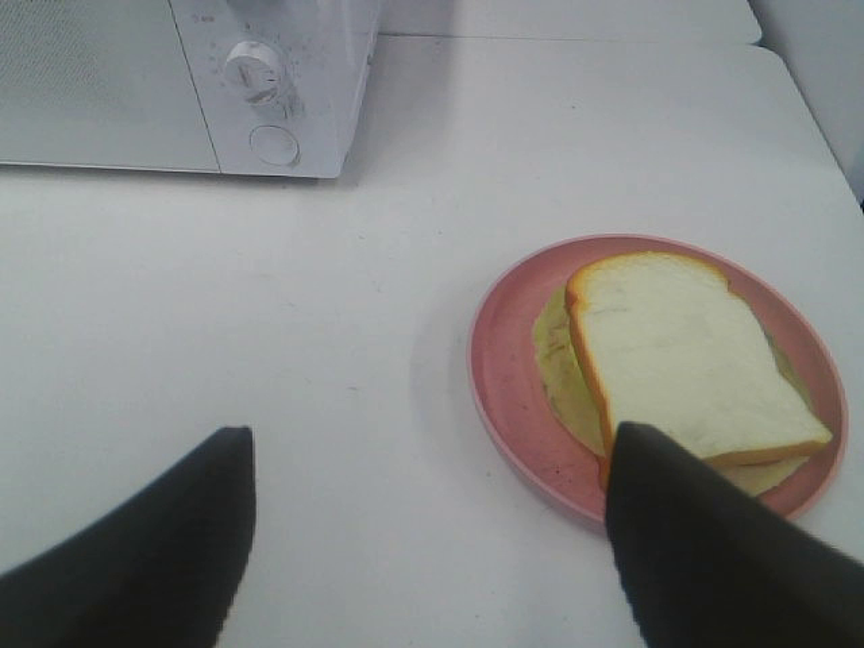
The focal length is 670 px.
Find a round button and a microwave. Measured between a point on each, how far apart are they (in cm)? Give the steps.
Round button: pixel (274, 145), depth ≈ 49.6 cm
Microwave: pixel (205, 87), depth ≈ 46.3 cm
Difference across the image ≈ 5.0 cm
Depth difference = 49.6 - 46.3 = 3.3 cm
Straight-line distance = sqrt(difference across the image^2 + depth difference^2) = sqrt(5.0^2 + 3.3^2) = 6.0 cm
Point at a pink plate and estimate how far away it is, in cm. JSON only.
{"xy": [529, 435], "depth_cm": 38.9}
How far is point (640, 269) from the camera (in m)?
0.405
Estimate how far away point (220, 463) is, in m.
0.100
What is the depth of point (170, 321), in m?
0.449
